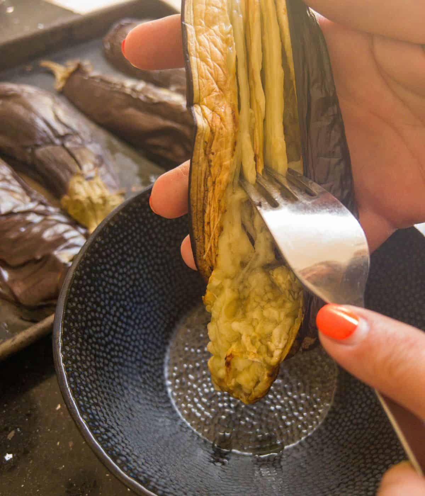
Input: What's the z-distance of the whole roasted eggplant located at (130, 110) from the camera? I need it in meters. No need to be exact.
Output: From the lens, the whole roasted eggplant located at (130, 110) is about 0.55 m away.
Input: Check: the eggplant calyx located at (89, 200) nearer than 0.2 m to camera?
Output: nope
